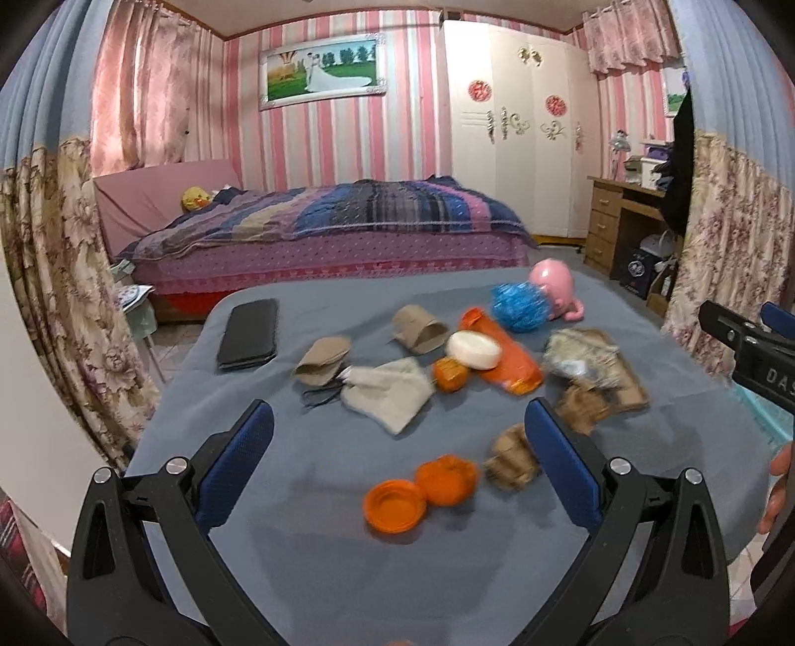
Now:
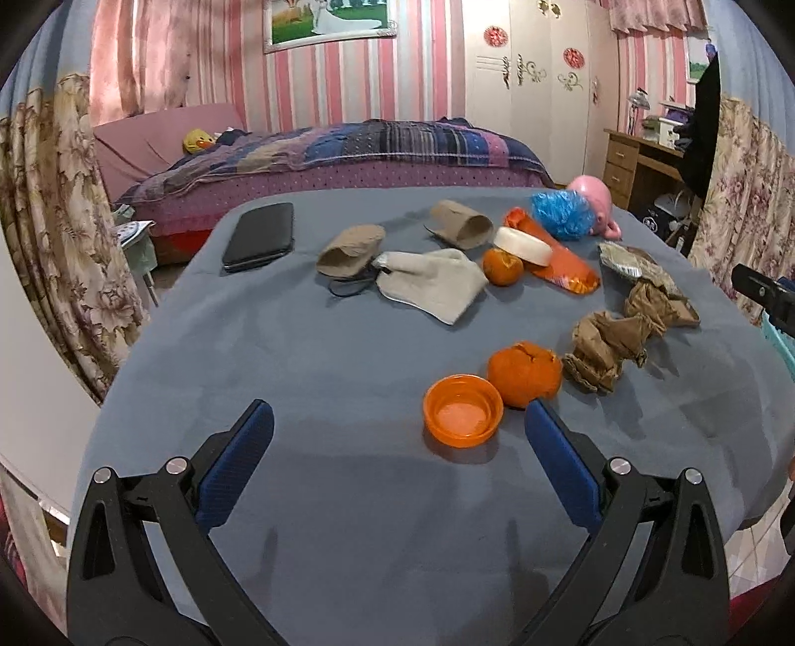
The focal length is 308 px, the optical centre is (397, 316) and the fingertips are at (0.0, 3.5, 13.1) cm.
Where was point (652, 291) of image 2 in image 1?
[582, 395]
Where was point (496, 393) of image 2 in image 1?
[421, 495]
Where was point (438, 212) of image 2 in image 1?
[400, 320]
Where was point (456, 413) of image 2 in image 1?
[390, 507]
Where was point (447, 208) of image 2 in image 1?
[408, 316]
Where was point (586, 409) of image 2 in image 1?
[501, 504]
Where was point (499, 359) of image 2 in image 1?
[422, 471]
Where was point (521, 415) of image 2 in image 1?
[441, 511]
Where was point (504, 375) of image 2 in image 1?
[426, 484]
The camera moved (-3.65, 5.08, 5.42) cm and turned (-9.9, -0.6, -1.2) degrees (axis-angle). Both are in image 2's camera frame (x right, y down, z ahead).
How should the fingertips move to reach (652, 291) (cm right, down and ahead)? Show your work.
Match in image 1: (582, 395)
Lens distortion: too large to triangulate
Depth by eye ≈ 17.5 cm
Right of the camera ≈ 19.6 cm
Down from the camera ≈ -1.9 cm
From the fingertips = (right, down, depth) - fingertips = (19.6, -1.9, 17.5) - (0.0, 3.5, 13.1) = (19.6, -5.4, 4.4) cm
Would the fingertips close on that exact spot? no
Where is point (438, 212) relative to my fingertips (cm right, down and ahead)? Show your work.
Match in image 1: (400, 320)
Lens distortion: too large to triangulate
Depth by eye ≈ 31.5 cm
Right of the camera ≈ 4.4 cm
Down from the camera ≈ -11.1 cm
From the fingertips = (right, down, depth) - fingertips = (4.4, -11.1, 31.5) - (0.0, 3.5, 13.1) = (4.4, -14.6, 18.4) cm
Would the fingertips close on that exact spot? no
